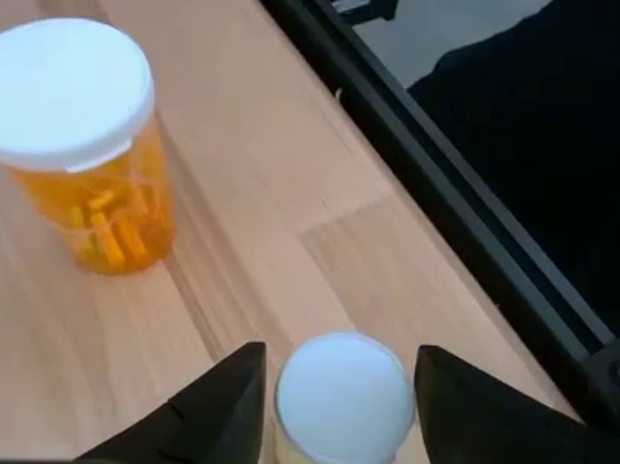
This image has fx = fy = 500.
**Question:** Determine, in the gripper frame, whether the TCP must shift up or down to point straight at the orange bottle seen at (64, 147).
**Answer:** In the gripper's own frame, pointing straight at the orange bottle seen at (64, 147) requires the gripper to move up.

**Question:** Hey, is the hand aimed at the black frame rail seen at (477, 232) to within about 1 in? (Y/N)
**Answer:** N

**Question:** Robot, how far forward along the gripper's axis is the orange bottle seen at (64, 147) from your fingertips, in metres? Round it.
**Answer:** Along where the gripper points, the separation between its tips and the orange bottle seen at (64, 147) is 0.02 m.

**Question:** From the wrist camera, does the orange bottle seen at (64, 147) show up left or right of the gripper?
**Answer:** The lateral correction needed for the orange bottle seen at (64, 147) is to the left.

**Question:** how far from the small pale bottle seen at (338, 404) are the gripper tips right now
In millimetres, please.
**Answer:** Right now, the small pale bottle seen at (338, 404) is 16 mm from the gripper tips.

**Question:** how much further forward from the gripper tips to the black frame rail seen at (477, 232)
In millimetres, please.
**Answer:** The gripper's remaining advance to be level with the black frame rail seen at (477, 232) is 84 mm.

